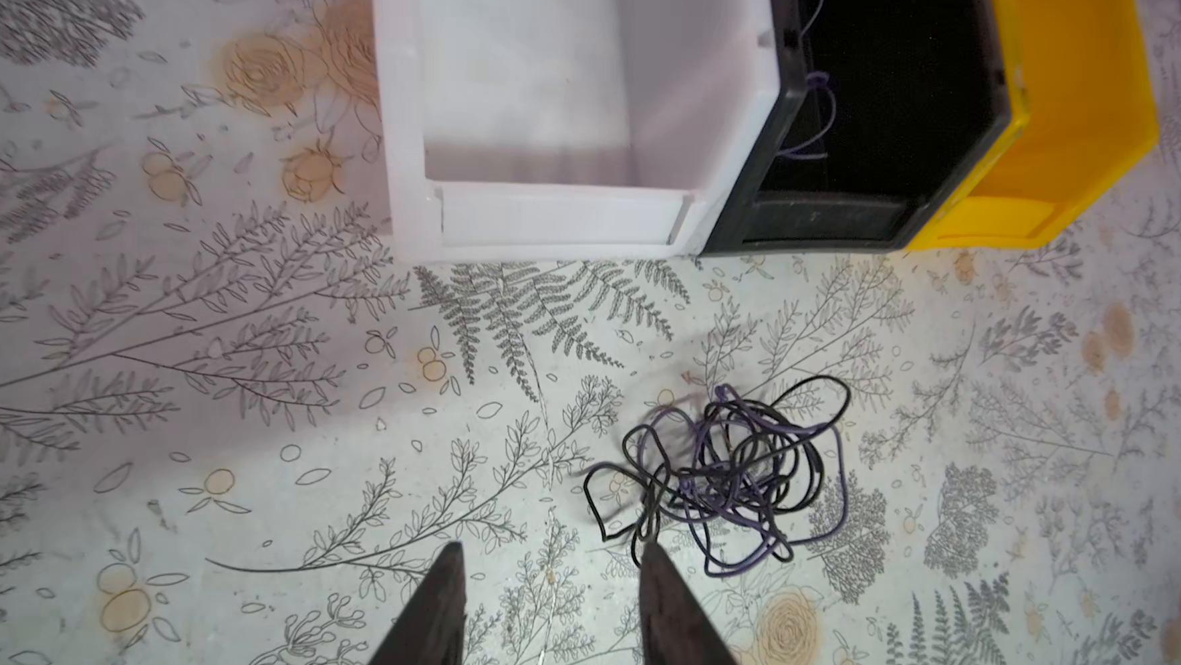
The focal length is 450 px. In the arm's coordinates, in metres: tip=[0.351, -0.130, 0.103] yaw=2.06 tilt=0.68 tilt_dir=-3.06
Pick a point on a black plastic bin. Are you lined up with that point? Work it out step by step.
Black plastic bin: at (901, 37)
Where the gripper would land if lowered straight down: (490, 473)
Offset right in the image ≈ 0.177 m
Offset up in the image ≈ 0.180 m
Image right, in the arm's axes = (cos(yaw), sin(yaw)) = (cos(2.06), sin(2.06)) = (-0.470, 0.883)
Image up, in the arm's axes = (-sin(yaw), cos(yaw)) = (-0.883, -0.470)
Move = offset right × image right + offset up × image up = 0.177 × (-0.470, 0.883) + 0.180 × (-0.883, -0.470) = (-0.242, 0.072) m
Goal = tip + move = (0.351, -0.130) + (-0.242, 0.072) = (0.109, -0.058) m
Length of the move = √((-0.242)² + 0.072²) = 0.252 m
Lined up (within 0.02 m)? 0.252 ≥ 0.02, so no
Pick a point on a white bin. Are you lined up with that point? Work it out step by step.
White bin: at (576, 29)
Where the gripper would land if lowered straight down: (490, 473)
Offset right in the image ≈ 0.035 m
Offset up in the image ≈ 0.185 m
Image right, in the arm's axes = (cos(yaw), sin(yaw)) = (cos(2.06), sin(2.06)) = (-0.470, 0.883)
Image up, in the arm's axes = (-sin(yaw), cos(yaw)) = (-0.883, -0.470)
Move = offset right × image right + offset up × image up = 0.035 × (-0.470, 0.883) + 0.185 × (-0.883, -0.470) = (-0.180, -0.056) m
Goal = tip + move = (0.351, -0.130) + (-0.180, -0.056) = (0.171, -0.186) m
Length of the move = √((-0.180)² + (-0.056)²) = 0.189 m
Lined up (within 0.02 m)? 0.189 ≥ 0.02, so no
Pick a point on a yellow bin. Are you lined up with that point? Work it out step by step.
Yellow bin: at (1084, 115)
Where the gripper would land if lowered straight down: (490, 473)
Offset right in the image ≈ 0.298 m
Offset up in the image ≈ 0.161 m
Image right, in the arm's axes = (cos(yaw), sin(yaw)) = (cos(2.06), sin(2.06)) = (-0.470, 0.883)
Image up, in the arm's axes = (-sin(yaw), cos(yaw)) = (-0.883, -0.470)
Move = offset right × image right + offset up × image up = 0.298 × (-0.470, 0.883) + 0.161 × (-0.883, -0.470) = (-0.282, 0.187) m
Goal = tip + move = (0.351, -0.130) + (-0.282, 0.187) = (0.069, 0.057) m
Length of the move = √((-0.282)² + 0.187²) = 0.338 m
Lined up (within 0.02 m)? 0.338 ≥ 0.02, so no
